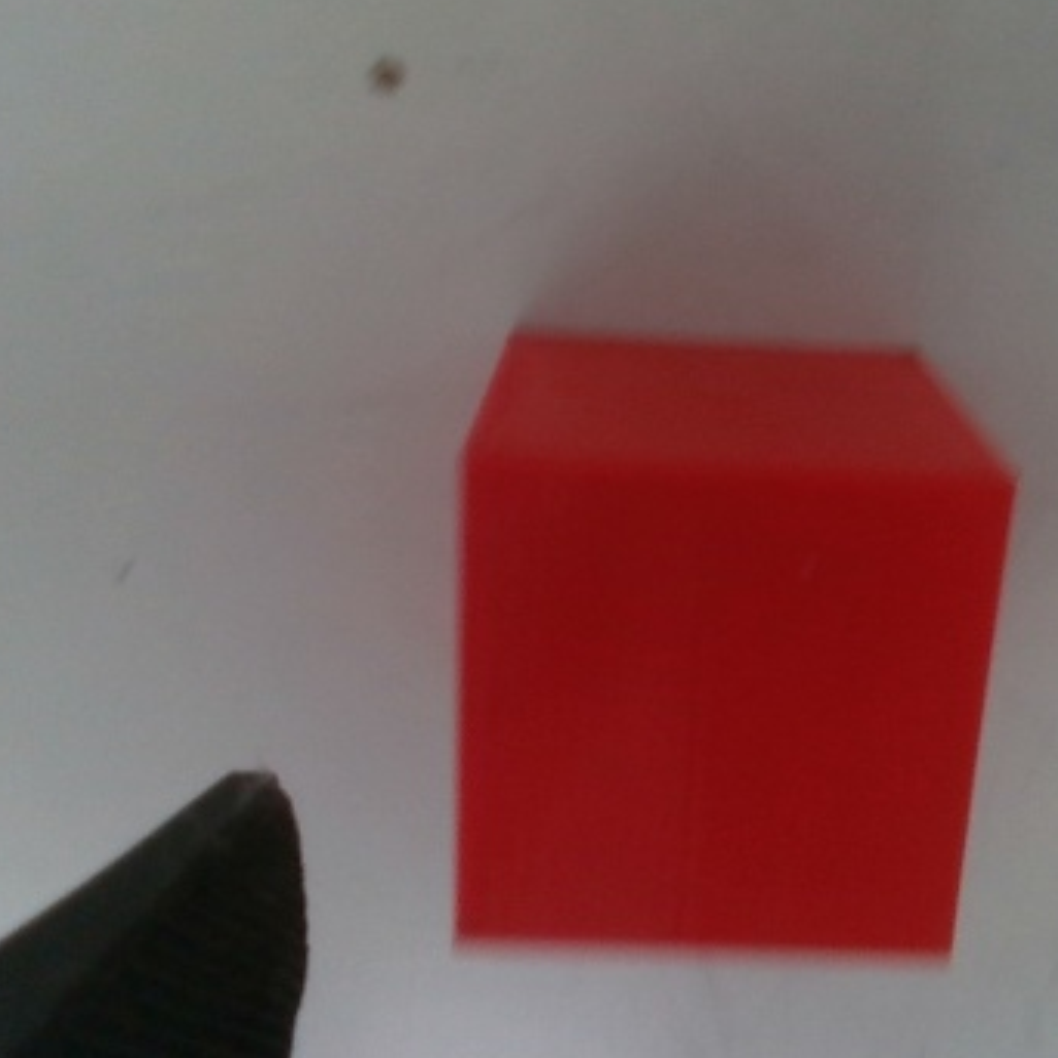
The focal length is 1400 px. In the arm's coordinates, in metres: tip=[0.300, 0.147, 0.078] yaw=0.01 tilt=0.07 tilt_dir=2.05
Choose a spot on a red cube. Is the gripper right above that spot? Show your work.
Red cube: at (725, 679)
Going straight down, the gripper lands at: (726, 773)
Offset right in the picture ≈ -0.001 m
Offset up in the picture ≈ 0.010 m
Picture right, in the arm's axes = (cos(yaw), sin(yaw)) = (cos(0.01), sin(0.01)) = (1.000, 0.010)
Picture up, in the arm's axes = (-sin(yaw), cos(yaw)) = (-0.010, 1.000)
Move = offset right × picture right + offset up × picture up = -0.001 × (1.000, 0.010) + 0.010 × (-0.010, 1.000) = (-0.001, 0.010) m
Goal = tip + move = (0.300, 0.147) + (-0.001, 0.010) = (0.299, 0.157) m
Length of the move = √((-0.001)² + 0.010²) = 0.010 m
Lined up (within 0.02 m)? 0.010 < 0.02, so yes
